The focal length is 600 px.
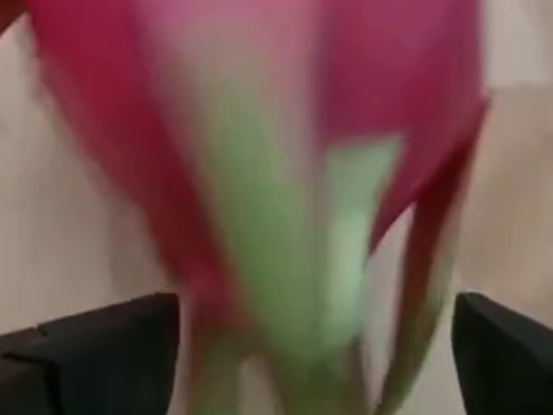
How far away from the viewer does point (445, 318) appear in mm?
159

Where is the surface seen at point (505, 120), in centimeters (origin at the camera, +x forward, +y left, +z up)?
(18.6, -7.0, 2.6)

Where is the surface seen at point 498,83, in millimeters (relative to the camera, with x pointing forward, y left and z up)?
(190, -69, 38)

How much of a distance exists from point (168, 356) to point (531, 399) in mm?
59

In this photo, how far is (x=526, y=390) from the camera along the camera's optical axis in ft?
0.269

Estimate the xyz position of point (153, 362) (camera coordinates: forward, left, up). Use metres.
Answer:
(0.096, 0.020, -0.026)

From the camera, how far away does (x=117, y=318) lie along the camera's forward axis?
0.091 metres

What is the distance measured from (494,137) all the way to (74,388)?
0.495 ft

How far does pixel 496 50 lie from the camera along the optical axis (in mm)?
194

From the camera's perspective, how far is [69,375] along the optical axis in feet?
0.220

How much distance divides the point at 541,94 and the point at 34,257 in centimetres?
15.8

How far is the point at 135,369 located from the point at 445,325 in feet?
0.320

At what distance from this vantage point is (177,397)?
0.448 ft

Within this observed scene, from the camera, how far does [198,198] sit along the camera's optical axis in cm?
8.6

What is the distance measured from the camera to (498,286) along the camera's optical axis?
6.54 inches

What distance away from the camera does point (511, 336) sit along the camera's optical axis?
0.088 meters
